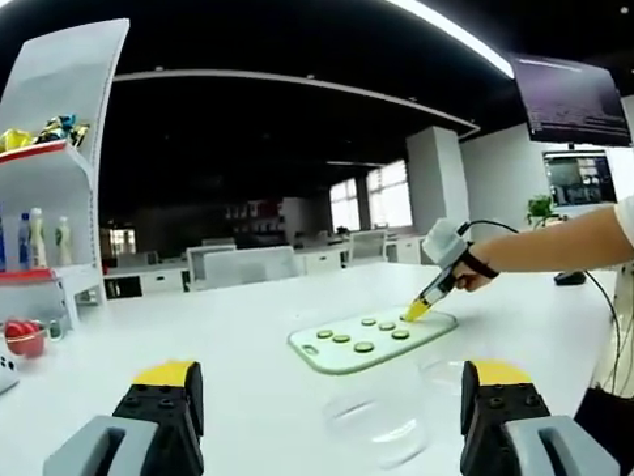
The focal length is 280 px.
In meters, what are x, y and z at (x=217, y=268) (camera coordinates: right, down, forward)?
(-0.449, 0.140, 1.190)

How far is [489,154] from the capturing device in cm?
427.5

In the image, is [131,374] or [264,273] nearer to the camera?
[131,374]

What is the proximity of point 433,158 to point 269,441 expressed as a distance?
15.469 ft

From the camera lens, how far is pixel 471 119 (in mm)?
3987

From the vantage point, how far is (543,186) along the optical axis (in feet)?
11.02

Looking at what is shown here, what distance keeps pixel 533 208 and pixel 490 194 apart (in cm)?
245.6

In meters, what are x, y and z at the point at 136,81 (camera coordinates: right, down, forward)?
(-2.136, -1.786, 2.328)

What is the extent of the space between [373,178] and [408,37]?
3331 millimetres

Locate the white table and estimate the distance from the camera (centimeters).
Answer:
(230, 330), 56.7 centimeters

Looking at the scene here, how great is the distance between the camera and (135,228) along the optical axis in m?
3.51

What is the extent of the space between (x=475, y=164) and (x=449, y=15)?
3.70 metres

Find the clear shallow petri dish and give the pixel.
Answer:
[377,420]

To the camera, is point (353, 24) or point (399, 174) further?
point (399, 174)

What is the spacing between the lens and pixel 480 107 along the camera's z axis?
11.870ft

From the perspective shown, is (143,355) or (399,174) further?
(399,174)

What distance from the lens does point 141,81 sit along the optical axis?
93.17 inches

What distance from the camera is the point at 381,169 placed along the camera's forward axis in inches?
213.35

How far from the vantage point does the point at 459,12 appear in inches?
64.99
